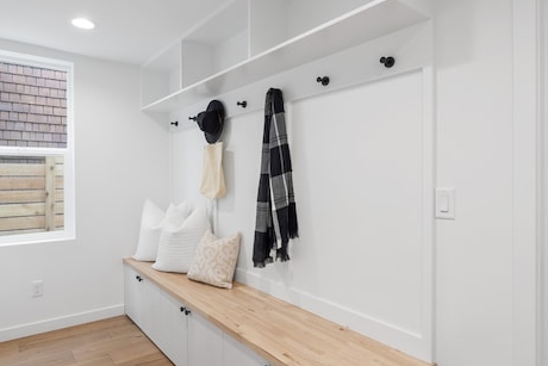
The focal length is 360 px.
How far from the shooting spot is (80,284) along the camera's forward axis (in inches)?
120

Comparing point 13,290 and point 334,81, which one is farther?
point 13,290

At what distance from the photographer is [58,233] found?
3051 mm

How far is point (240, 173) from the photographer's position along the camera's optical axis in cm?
263

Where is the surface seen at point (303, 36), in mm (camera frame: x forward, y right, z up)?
(1686, 124, 659)

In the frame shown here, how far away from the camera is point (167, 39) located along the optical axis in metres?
2.84

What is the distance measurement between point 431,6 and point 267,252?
1.43 meters

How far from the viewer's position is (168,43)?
2905mm

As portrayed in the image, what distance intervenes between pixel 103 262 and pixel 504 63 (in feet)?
10.6

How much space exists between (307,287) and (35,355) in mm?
2125

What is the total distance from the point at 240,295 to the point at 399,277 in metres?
1.07

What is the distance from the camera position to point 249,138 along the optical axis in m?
2.53

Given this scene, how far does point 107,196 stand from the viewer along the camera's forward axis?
3.22 m

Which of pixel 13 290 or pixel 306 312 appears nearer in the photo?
pixel 306 312

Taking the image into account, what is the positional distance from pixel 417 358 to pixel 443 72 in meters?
1.21

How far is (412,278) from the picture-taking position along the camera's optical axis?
5.30ft

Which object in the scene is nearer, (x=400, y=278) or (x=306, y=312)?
(x=400, y=278)

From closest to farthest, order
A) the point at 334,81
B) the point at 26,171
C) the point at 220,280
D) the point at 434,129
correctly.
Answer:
the point at 434,129 → the point at 334,81 → the point at 220,280 → the point at 26,171

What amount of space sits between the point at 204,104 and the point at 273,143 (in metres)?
1.11

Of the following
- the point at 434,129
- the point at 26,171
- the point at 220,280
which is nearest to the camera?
the point at 434,129

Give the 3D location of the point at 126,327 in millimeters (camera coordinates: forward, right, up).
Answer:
(3017, -1310, -1280)

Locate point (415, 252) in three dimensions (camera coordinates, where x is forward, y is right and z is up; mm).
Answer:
(1615, 612, -307)

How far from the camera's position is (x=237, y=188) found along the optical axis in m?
2.65
